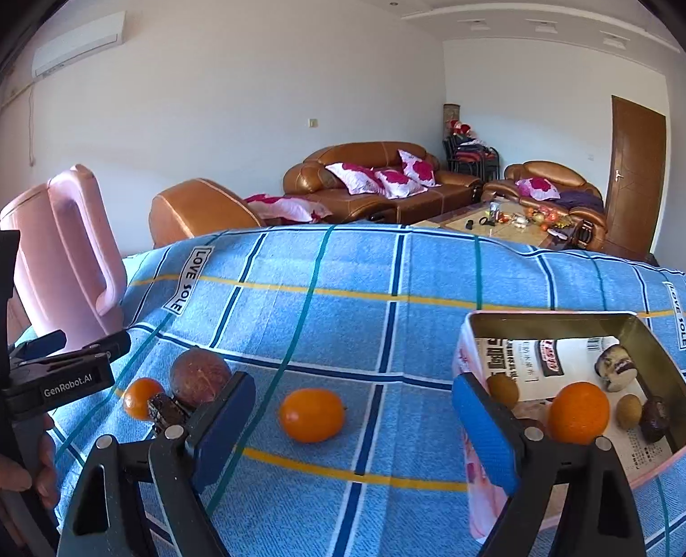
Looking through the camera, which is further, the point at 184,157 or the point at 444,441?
the point at 184,157

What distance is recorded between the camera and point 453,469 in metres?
0.122

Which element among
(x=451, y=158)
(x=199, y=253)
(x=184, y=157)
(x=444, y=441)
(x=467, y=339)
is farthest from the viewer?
(x=451, y=158)

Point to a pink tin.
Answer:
[551, 316]

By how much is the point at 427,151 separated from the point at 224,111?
2.759m

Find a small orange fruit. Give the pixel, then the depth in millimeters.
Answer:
[311, 415], 143 millimeters

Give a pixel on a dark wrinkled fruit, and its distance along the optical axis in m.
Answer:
(164, 412), 0.132 m

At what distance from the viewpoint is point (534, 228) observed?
136.8cm

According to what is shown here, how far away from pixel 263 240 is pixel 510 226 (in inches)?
61.19

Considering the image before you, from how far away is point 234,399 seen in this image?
0.292 ft

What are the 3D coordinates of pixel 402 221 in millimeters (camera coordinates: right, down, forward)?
(456, -443, 2073)

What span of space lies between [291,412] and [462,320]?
158mm

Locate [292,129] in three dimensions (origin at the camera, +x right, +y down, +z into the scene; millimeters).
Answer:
(-461, -1365, 2235)

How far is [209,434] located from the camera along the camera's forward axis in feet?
0.221

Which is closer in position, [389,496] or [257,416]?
[389,496]

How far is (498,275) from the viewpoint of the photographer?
0.759ft

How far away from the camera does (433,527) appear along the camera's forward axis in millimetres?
92

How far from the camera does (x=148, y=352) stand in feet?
0.712

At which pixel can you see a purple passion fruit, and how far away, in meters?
[200,381], 0.150 meters

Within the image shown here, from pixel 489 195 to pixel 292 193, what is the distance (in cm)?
214.7

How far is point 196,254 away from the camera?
0.309 meters
